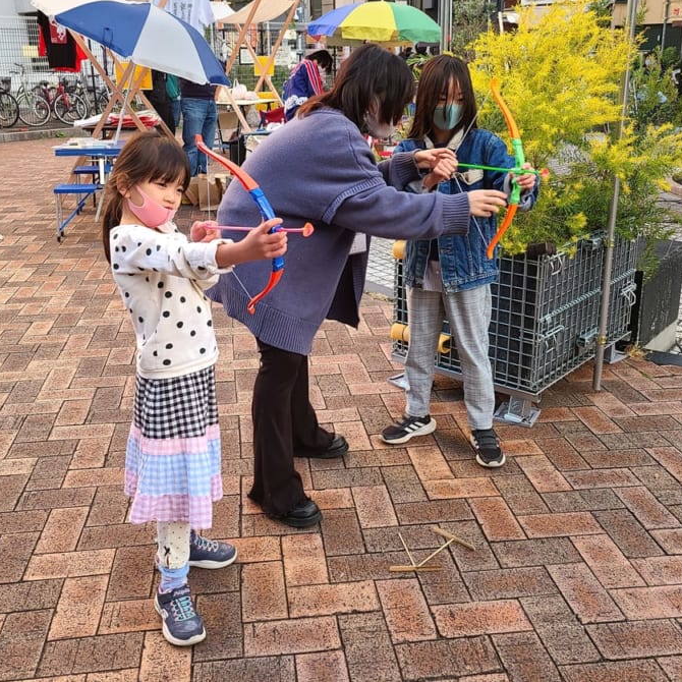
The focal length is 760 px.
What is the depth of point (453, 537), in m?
2.685
